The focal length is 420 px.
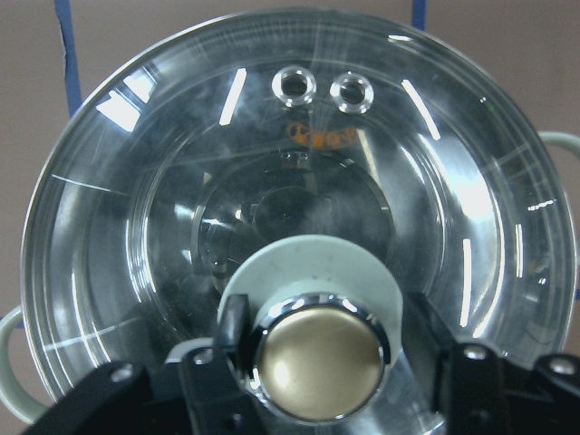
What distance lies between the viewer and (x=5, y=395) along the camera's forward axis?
19.4 centimetres

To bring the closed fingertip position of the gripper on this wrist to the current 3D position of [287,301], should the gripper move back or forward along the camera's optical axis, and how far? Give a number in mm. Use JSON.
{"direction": "back", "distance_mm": 30}

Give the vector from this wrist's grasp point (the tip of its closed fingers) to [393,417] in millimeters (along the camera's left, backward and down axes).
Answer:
(-33, -37, 55)

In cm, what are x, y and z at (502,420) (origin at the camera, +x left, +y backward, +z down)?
(-4.2, -8.6, 4.2)

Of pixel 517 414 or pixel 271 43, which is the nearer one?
pixel 517 414

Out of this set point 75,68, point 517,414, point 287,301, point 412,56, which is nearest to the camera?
point 517,414

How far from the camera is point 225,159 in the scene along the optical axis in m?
0.197

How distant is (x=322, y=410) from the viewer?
0.127 meters

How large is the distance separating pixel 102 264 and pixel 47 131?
155 millimetres

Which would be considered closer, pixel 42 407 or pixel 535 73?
pixel 42 407

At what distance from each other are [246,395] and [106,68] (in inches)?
10.67

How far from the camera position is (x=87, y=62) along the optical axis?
0.286 metres

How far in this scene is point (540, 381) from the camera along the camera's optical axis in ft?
0.322

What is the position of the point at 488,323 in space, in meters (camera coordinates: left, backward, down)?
(-0.089, -0.198, 0.050)

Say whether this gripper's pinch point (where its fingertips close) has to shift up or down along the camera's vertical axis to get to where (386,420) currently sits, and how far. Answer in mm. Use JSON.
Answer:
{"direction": "down", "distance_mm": 57}

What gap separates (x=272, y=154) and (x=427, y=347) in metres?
0.114

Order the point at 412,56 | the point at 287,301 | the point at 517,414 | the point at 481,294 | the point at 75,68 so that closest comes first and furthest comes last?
1. the point at 517,414
2. the point at 287,301
3. the point at 412,56
4. the point at 481,294
5. the point at 75,68

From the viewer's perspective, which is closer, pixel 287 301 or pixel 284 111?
pixel 287 301

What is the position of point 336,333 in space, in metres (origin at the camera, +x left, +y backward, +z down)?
(-0.012, -0.125, 0.035)

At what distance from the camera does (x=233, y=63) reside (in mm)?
175

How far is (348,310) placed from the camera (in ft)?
0.412

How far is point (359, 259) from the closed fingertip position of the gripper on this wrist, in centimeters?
2.9

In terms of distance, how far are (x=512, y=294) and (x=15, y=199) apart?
1.056 feet

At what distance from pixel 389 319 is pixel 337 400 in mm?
30

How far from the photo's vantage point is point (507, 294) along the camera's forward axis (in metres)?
0.194

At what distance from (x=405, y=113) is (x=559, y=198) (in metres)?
0.073

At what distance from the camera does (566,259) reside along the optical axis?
7.13 inches
